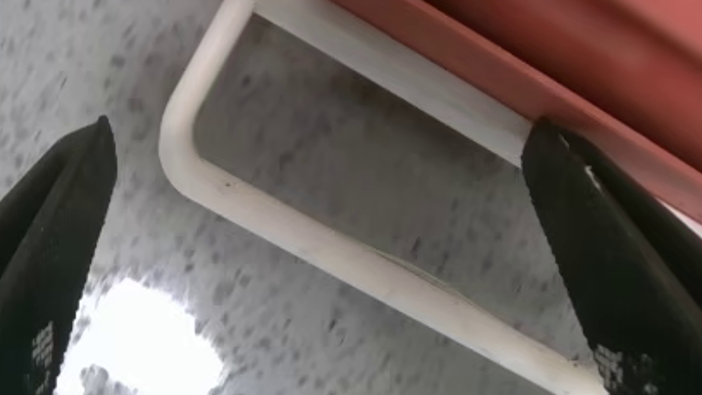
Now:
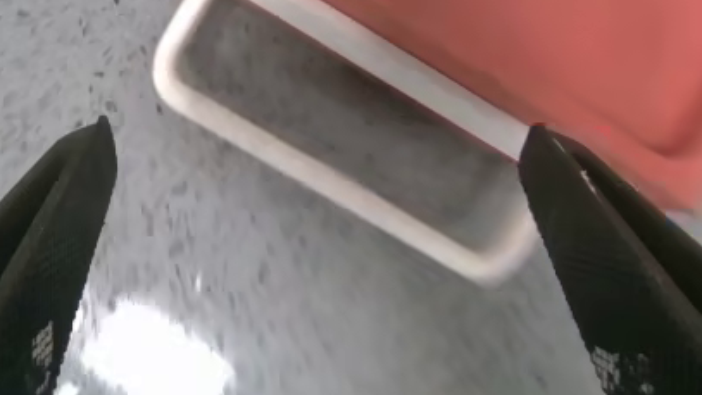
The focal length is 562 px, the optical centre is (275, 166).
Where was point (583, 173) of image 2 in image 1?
on the gripper
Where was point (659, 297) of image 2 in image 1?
on the gripper
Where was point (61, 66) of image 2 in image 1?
[65, 52]
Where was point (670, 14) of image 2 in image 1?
out of view
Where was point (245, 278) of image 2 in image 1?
[311, 327]
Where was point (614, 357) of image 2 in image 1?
on the gripper
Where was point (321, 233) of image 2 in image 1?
[409, 268]
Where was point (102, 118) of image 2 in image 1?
on the gripper
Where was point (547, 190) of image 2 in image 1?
on the gripper
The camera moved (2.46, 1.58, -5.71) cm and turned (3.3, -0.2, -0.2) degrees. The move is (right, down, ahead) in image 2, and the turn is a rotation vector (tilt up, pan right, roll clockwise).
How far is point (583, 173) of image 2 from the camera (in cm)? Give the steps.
Same point in image 1: it moves with the camera, so can't triangulate
Depth ≈ 10.2 cm
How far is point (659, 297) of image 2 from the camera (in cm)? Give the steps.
Same point in image 1: it moves with the camera, so can't triangulate
Depth ≈ 7.9 cm
